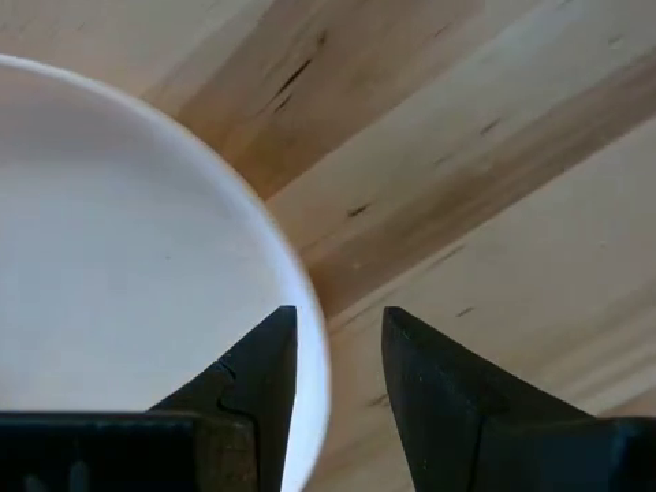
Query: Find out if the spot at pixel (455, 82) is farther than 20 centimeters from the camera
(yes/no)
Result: no
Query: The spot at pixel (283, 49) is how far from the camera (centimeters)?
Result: 11.9
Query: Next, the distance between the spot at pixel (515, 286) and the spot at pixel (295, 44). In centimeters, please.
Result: 10.1
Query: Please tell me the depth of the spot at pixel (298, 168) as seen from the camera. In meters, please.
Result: 0.131
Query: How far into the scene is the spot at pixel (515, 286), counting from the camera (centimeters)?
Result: 14.7
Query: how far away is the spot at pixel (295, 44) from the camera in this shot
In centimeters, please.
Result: 11.9
